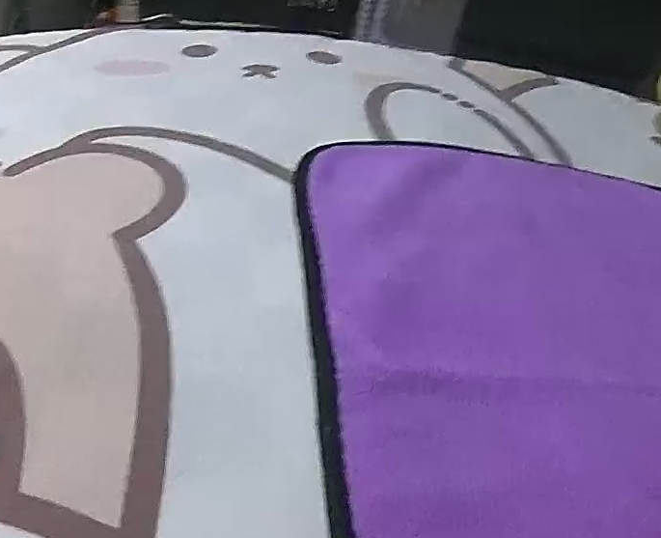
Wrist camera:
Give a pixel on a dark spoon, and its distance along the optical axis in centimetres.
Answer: No dark spoon in view.
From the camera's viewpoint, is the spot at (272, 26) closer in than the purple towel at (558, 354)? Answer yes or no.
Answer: No.
